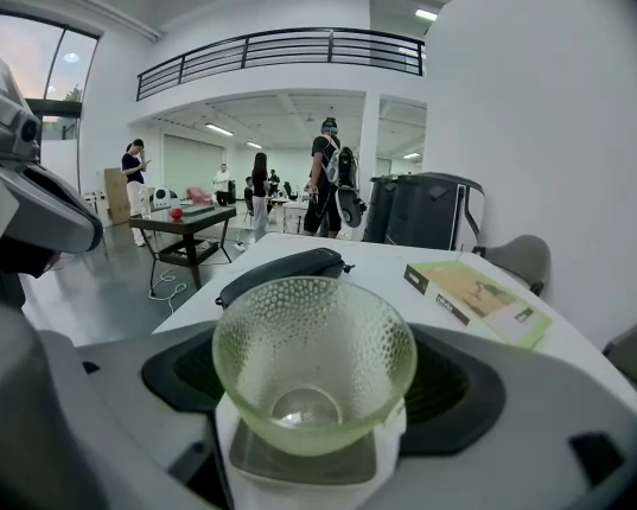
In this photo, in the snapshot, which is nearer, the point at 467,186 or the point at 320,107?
the point at 467,186

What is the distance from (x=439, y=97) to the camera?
1.589 m

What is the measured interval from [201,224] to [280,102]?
344.5 cm

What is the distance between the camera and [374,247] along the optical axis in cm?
49.8

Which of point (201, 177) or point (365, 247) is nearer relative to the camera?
point (365, 247)

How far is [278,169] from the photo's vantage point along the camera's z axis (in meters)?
5.240

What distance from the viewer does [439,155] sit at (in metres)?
1.821

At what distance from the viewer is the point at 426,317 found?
23.5 cm

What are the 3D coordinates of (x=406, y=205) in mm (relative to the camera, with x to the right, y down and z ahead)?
(653, -354, 1222)

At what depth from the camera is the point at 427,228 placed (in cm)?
113.2

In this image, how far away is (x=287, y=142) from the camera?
4.780 m

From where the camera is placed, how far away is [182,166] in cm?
443.8

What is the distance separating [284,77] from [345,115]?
5.956 feet

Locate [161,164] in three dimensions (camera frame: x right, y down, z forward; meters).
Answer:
(-4.504, -2.512, 3.695)

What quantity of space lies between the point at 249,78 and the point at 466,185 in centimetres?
341.0

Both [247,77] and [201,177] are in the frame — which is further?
[201,177]

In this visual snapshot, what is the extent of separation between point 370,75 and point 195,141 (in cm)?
581.9
